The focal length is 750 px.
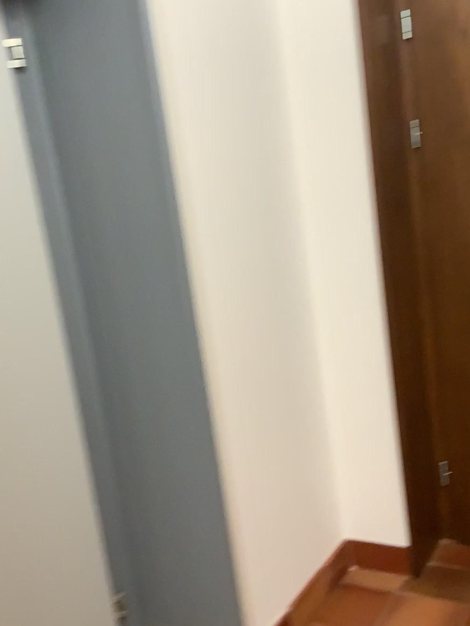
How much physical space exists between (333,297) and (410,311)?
277 millimetres

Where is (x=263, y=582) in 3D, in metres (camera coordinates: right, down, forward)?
(0.09, 0.82, 2.26)

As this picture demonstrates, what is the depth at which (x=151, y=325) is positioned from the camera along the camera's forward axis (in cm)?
207

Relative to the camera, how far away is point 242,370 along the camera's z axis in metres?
2.14

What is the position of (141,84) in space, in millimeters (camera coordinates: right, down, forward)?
(-238, -582, 1893)

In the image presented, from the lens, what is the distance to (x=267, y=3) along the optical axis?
2.30 m

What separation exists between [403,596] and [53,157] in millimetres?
1796

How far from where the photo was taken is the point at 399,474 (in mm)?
2609

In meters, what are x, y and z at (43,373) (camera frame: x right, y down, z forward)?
(-0.52, 0.16, 2.02)

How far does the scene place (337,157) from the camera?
7.97 ft

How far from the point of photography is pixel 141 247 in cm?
202

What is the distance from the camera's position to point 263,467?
2.23m

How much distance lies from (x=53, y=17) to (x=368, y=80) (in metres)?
0.96

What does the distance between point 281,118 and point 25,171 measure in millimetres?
828

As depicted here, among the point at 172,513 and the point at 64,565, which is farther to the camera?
the point at 172,513

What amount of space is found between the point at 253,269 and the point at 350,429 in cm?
78

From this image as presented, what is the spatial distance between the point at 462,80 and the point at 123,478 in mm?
1658

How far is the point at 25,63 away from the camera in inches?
77.3

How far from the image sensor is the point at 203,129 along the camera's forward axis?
6.55ft
